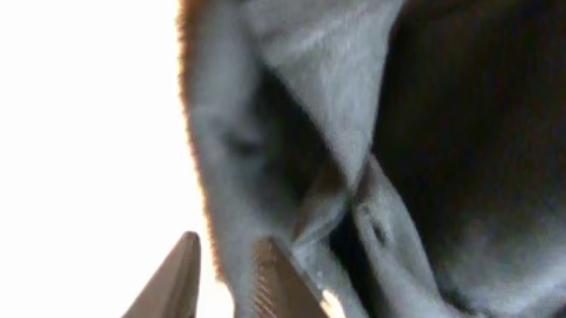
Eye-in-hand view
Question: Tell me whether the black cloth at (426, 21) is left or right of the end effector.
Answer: Right, as far as I can tell.

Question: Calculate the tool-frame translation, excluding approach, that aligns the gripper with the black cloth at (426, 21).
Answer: Move 77mm to the right and 21mm up.

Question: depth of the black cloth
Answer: Around 173mm.

